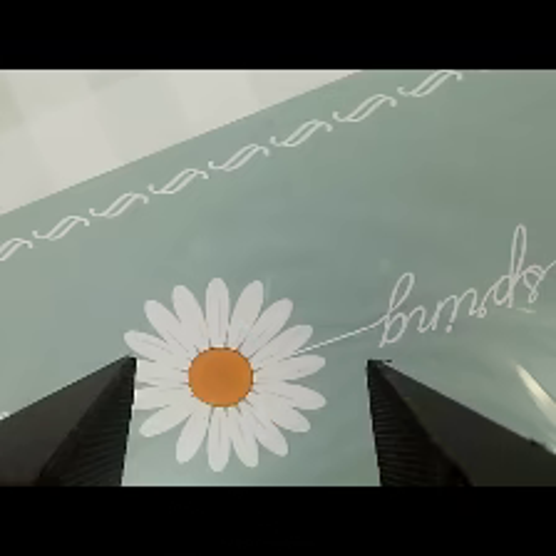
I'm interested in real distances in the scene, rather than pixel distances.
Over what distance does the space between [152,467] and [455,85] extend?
0.274 m

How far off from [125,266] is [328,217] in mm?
115

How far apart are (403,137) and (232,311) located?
131 mm

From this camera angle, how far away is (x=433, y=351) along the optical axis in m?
0.340

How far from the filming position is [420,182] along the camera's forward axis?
317mm

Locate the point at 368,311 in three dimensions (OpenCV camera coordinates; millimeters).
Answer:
(61, 13, 334)

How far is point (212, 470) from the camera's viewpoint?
14.18 inches

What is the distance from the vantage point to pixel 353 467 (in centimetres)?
35.9

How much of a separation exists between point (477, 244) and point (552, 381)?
94 millimetres

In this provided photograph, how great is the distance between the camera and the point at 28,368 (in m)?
0.345

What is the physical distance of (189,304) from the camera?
13.15 inches

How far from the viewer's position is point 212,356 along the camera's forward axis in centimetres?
34.1

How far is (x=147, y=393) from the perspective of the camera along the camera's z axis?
0.347 meters

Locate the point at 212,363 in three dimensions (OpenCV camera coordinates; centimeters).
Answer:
(-2.7, 4.4, 34.2)

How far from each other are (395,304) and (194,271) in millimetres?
113

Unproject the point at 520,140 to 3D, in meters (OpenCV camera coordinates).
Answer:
(0.136, -0.077, 0.311)

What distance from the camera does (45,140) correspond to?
312 millimetres

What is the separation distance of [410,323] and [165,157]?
16.3cm
